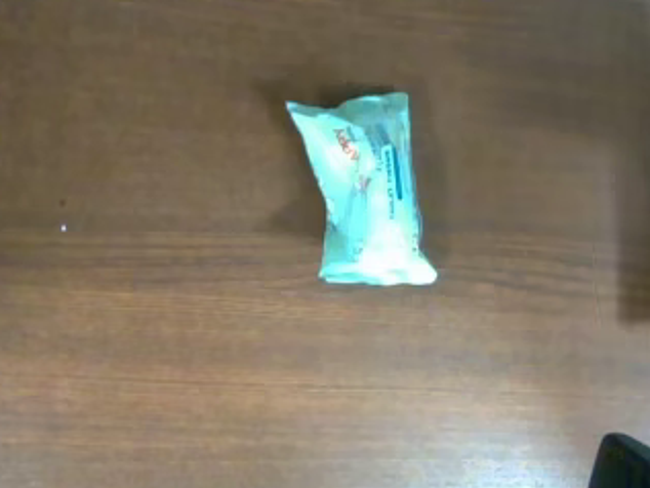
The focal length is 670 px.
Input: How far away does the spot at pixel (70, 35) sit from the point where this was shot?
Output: 407mm
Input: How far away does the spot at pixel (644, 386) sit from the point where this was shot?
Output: 484mm
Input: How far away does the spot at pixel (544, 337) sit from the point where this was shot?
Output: 469mm
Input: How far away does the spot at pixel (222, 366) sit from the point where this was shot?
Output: 420mm
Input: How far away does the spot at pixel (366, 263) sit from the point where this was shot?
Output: 400mm
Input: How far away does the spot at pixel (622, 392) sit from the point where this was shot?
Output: 480mm
